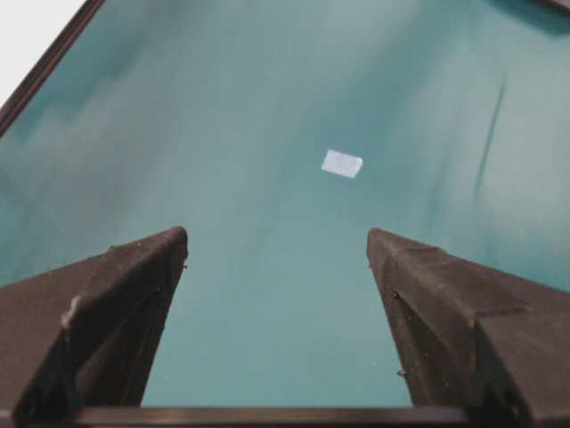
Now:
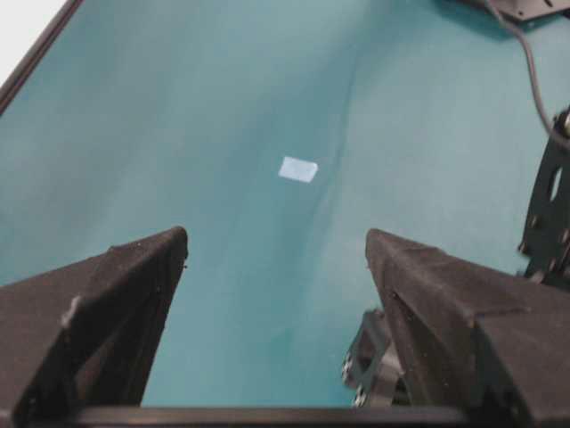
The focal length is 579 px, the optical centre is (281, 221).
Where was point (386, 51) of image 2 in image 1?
[437, 43]
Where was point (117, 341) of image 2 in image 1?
on the gripper
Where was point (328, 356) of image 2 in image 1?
[365, 364]
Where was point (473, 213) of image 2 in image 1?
[523, 220]
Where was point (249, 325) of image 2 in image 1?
[284, 327]
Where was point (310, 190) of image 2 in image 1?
[352, 185]
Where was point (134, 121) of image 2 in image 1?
[171, 104]
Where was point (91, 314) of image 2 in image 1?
on the gripper
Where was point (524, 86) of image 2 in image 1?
out of view
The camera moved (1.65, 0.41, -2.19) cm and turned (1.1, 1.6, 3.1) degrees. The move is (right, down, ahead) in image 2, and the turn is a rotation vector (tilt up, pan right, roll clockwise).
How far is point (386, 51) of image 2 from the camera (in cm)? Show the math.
In image 1: (437, 43)
Lens distortion: small
Without the rotation = (437, 43) rotated by (-1.1, -1.6, -3.1) degrees = (410, 49)
Disparity in x = 410 - 386 = 24 px
Pixels from centre = 410 - 281 = 129 px
Depth = (focal length * move right - pixels from centre * move ahead) / disparity = (579 * 1.65 - 129 * (-2.19)) / 24 = (955.35 - (-282.51)) / 24 = 1237.86 / 24 = 51.6 cm
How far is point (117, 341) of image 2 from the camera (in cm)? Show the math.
In image 1: it moves with the camera, so can't triangulate
Depth ≈ 12.6 cm
